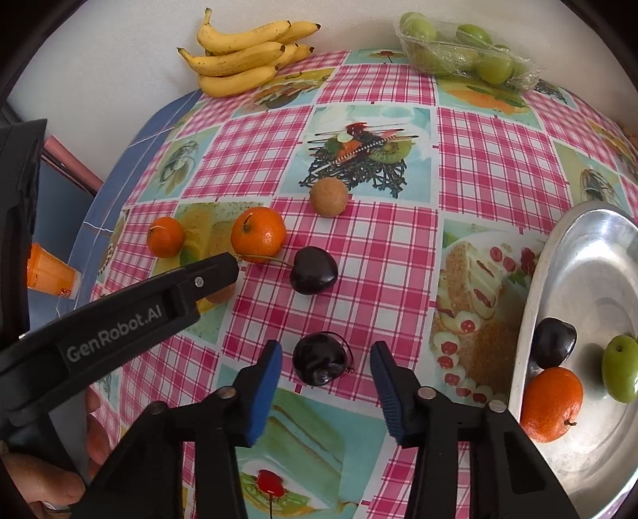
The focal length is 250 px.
**After spinning the image half a turn, is the orange near (164,238) on the right-hand side?**
yes

**Turning the picture 90 degrees clockwise into portrait, which half would hold the orange near (164,238), the bottom or top?**
top

